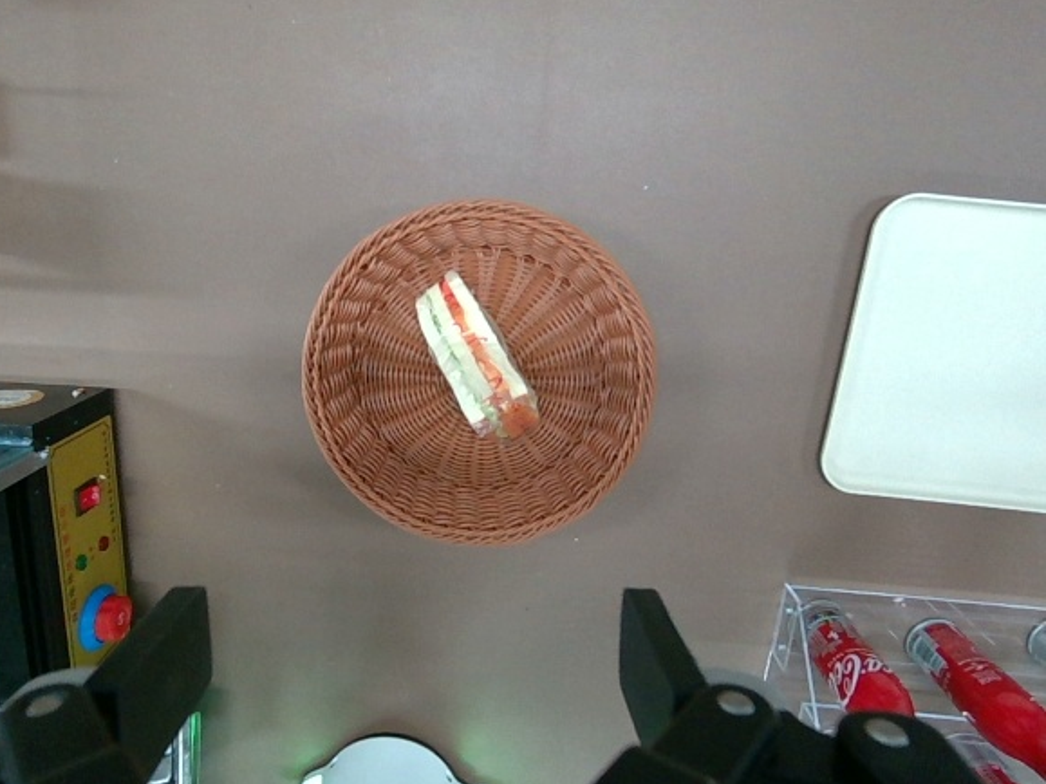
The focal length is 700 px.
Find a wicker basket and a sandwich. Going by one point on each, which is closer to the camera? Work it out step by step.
Wicker basket: at (365, 429), depth: about 63.2 cm
Sandwich: at (476, 358), depth: about 53.1 cm
Depths: 53.1 < 63.2
Closer to the camera: sandwich
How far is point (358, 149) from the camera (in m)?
0.595
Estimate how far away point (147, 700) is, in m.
0.120
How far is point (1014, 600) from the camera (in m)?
0.659
